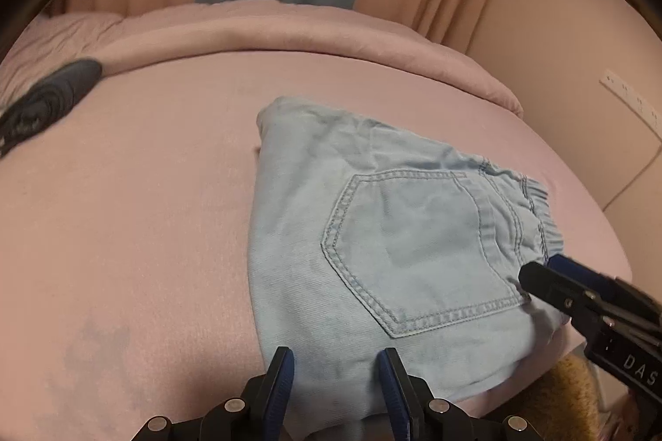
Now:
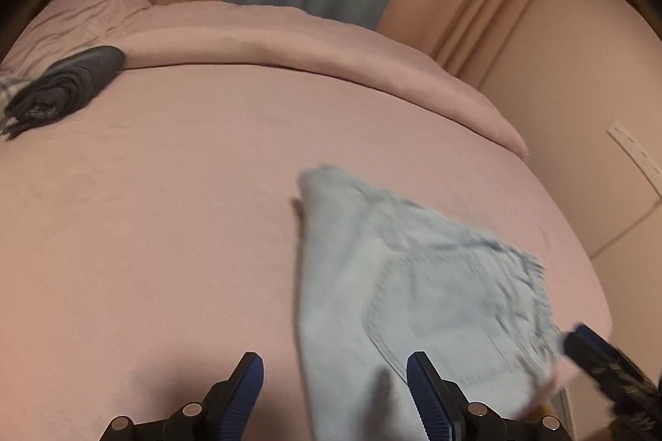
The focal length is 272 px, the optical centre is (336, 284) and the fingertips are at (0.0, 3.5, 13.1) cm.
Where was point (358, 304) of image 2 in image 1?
[316, 227]
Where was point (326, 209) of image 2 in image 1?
[275, 134]
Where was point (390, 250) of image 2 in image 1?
[355, 170]
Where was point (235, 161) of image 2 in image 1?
[203, 127]
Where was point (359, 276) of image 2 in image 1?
[316, 198]
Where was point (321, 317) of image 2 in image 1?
[271, 244]
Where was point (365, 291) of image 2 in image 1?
[325, 213]
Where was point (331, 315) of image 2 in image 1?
[282, 241]
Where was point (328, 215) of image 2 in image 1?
[277, 140]
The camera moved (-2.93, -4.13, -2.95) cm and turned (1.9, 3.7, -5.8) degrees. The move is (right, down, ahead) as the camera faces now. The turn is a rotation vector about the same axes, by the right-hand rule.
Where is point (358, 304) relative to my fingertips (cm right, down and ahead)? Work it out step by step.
Same point in image 1: (316, 227)
Lens distortion: small
With the camera's turn undone = (316, 227) rotated by (-1.9, -3.7, 5.8) degrees = (304, 233)
Disparity in y = 233 - 304 = -71 px
Pixels from centre = 233 - 284 = -51 px
Depth = (focal length · move down - pixels from centre · move ahead) / disparity = (272 · (-4.13) - (-51) · (-2.95)) / (-71) = (-1123.36 - 150.45) / (-71) = -1273.81 / (-71) = 17.9 cm
Right of the camera = (x - centre x) · depth / focal length = (358 - 336) · 17.9 / 272 = 1.4 cm
Down from the camera = (y - centre y) · depth / focal length = (304 - 284) · 17.9 / 272 = 1.3 cm
Offset = (right, down, depth) - fingertips = (1.4, 1.3, 17.9) - (0.0, 3.5, 13.1) = (1.4, -2.2, 4.8) cm
Between the fingers? no
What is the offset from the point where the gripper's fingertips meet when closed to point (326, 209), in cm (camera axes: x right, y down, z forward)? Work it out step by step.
Same point in image 1: (275, 134)
Lens distortion: too large to triangulate
Depth by eye ≈ 19.4 cm
Right of the camera ≈ -0.7 cm
Down from the camera ≈ -5.6 cm
Offset = (right, down, depth) - fingertips = (-0.7, -5.6, 19.4) - (0.0, 3.5, 13.1) = (-0.7, -9.1, 6.3) cm
Between the fingers? no
